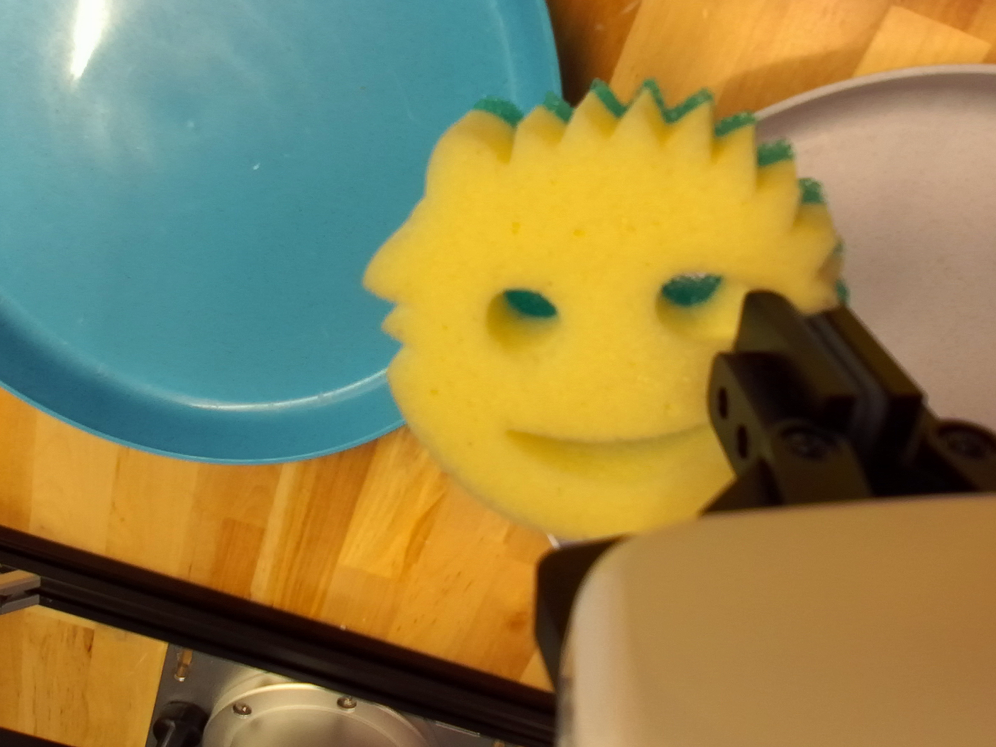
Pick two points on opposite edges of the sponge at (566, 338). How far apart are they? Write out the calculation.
Physical size ≈ 9.7 cm
Endpoints: (473, 494), (711, 100)
Size in the image = √((711 - 473)² + (494 - 100)²) = 460 px
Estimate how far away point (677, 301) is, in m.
0.16
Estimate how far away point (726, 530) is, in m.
0.08
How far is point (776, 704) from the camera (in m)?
0.06
